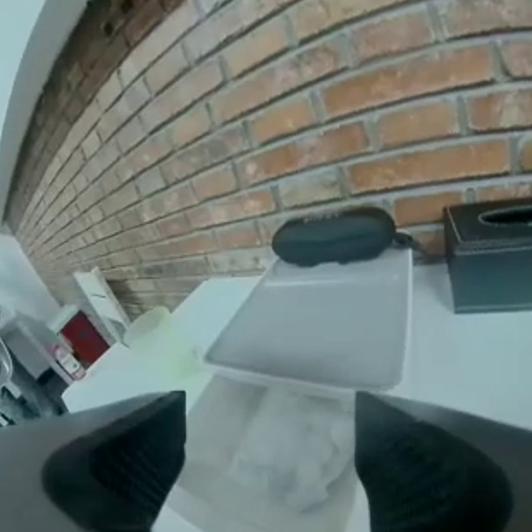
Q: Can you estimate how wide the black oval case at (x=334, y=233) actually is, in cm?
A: 6.0 centimetres
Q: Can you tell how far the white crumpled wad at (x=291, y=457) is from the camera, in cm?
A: 19.1 centimetres
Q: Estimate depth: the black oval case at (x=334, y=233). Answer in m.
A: 0.297 metres
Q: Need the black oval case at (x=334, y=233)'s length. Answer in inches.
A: 6.0 inches
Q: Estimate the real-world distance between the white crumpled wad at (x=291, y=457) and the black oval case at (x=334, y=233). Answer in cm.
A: 23.4 centimetres
